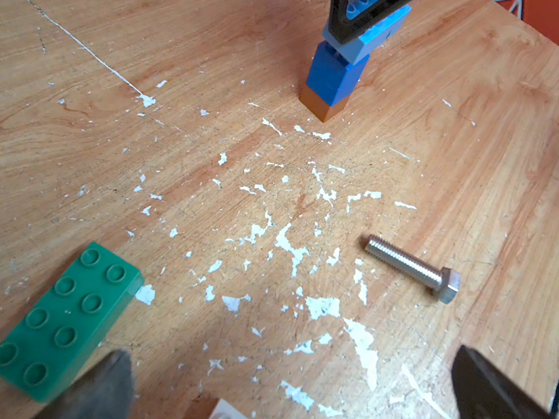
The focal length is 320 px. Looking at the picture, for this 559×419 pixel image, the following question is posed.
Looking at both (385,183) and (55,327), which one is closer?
(55,327)

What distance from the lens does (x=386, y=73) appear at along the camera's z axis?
33.5cm

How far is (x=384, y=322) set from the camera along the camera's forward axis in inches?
8.51

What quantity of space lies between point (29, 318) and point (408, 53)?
40.2 cm

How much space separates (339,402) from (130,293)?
0.130 m

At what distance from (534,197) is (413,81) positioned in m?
0.159

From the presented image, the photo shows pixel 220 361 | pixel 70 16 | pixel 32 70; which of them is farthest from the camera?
pixel 70 16

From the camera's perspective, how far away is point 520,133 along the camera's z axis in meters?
0.339

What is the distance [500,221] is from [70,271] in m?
0.318

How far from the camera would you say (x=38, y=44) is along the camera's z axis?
25.5 cm

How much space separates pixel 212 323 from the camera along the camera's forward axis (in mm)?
195

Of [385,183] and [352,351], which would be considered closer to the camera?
[352,351]

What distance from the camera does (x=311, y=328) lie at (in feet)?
0.674

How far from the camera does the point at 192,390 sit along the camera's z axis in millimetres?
180

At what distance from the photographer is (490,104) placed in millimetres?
352

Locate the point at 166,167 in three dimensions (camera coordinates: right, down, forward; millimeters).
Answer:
(-80, -29, 231)

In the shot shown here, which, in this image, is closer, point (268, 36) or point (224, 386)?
point (224, 386)

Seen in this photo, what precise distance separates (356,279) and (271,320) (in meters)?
0.065

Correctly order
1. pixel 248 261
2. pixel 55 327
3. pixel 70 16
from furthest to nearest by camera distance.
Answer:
pixel 70 16 → pixel 248 261 → pixel 55 327

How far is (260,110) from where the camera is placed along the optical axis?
0.274m

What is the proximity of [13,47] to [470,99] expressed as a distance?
0.435 meters

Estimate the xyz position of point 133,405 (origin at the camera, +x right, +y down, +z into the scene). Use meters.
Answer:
(-0.073, 0.091, 0.173)

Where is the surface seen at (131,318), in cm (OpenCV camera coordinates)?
(-8.2, 5.6, 18.8)
